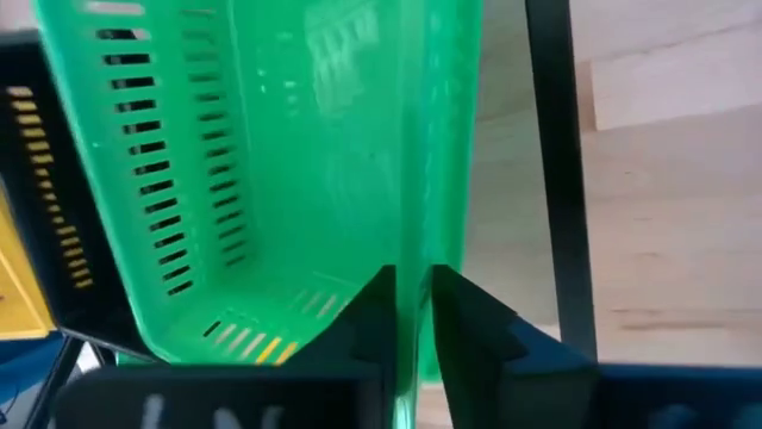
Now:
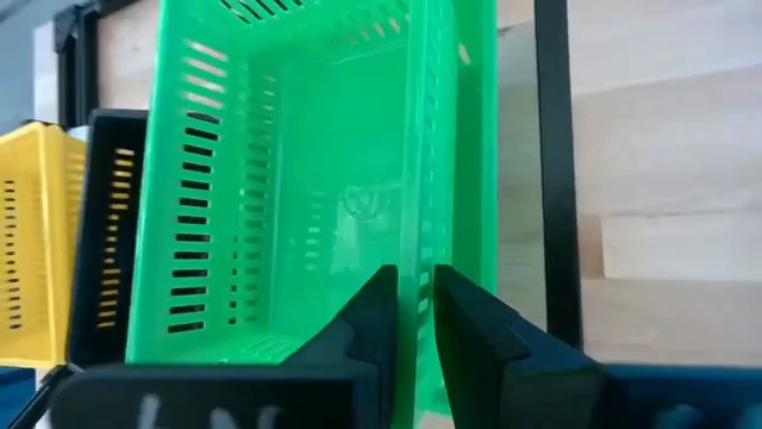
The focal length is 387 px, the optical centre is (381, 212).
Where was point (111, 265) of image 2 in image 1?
[62, 224]
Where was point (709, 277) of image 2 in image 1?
[706, 109]
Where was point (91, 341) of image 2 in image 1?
[74, 302]
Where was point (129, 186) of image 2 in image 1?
[44, 134]
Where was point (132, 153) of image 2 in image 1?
[30, 92]
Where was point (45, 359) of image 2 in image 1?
[35, 328]
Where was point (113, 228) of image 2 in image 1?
[46, 184]
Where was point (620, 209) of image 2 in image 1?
[611, 49]
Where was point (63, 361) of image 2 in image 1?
[54, 327]
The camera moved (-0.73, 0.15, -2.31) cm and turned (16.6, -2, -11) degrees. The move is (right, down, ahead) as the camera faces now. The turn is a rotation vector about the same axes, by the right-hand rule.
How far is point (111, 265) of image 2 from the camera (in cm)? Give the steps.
In image 1: (62, 224)
Lens distortion: small
Corrected for the turn = (62, 224) rotated by (-16.6, 2, 11) degrees = (68, 276)
Parallax in x = 68 - 111 = -43 px
Pixels from centre = 68 - 381 = -313 px
Depth = (focal length · move right - pixels from centre · move ahead) / parallax = (387 · (-0.73) - (-313) · (-2.31)) / (-43) = (-282.51 - 723.03) / (-43) = -1005.54 / (-43) = 23.4 cm
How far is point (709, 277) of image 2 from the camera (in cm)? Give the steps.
In image 1: (706, 109)
Lens distortion: small
Corrected for the turn = (706, 109) rotated by (-16.6, 2, 11) degrees = (729, 287)
Parallax in x = 729 - 709 = 20 px
Pixels from centre = 729 - 381 = 348 px
Depth = (focal length · move right - pixels from centre · move ahead) / parallax = (387 · (-0.73) - 348 · (-2.31)) / 20 = (-282.51 - (-803.88)) / 20 = 521.37 / 20 = 26.1 cm
